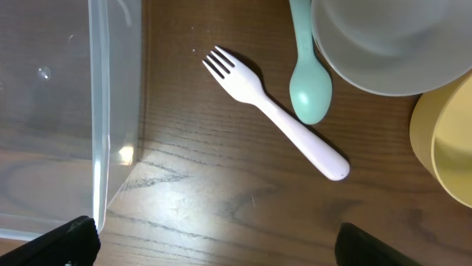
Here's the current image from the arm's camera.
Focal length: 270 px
**Question:** Q: in the gripper's own frame, how should the end effector translate to align with the mint spoon (centimeters)?
**Answer:** right 7.7, then up 2.6

**Question:** In the wrist cam view, is the yellow bowl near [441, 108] up or down from where the gripper points, and by how much (centimeters)?
**Answer:** up 1.9

**Question:** For alignment with the yellow bowl, is a rightward move of the end effector required?
**Answer:** yes

**Question:** The gripper should point straight at the white fork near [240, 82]. How far must it move in each in-plane direction (centimeters)?
**Answer:** right 2.1, then up 2.7

**Question:** Where is the container near [46, 54] vertically relative to where my hand is pointing, in the wrist camera image (centimeters)?
**Answer:** up 4.6

**Question:** Forward gap along the gripper's pointing direction between gripper tips and the container near [46, 54] (centimeters)? Just the number.
**Answer:** 16.7

